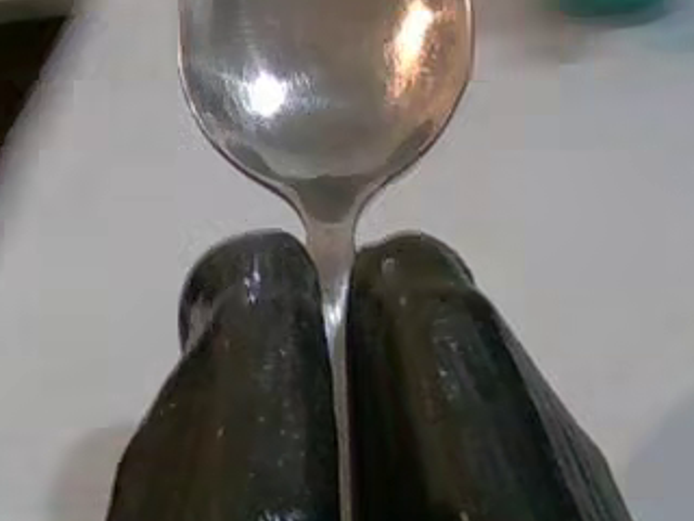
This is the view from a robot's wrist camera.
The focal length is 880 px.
Q: What is the depth value of the spot at (213, 44)?
A: That's 116 mm.
Q: Can you tell how far the spot at (328, 1) is from the camera?
A: I'd estimate 114 mm.
Q: Which is closest to the camera between the spot at (378, 263) and the spot at (324, 109)?
A: Going with the spot at (378, 263).
Q: Tell me if the spot at (382, 289) is beyond 60 mm from the camera. Reply YES or NO.
A: YES
Q: Estimate how far from the lens the spot at (662, 337) is.
A: Looks like 204 mm.
Q: How much is the distance from the spot at (274, 122) to the spot at (328, 1)?
A: Estimated: 17 mm.
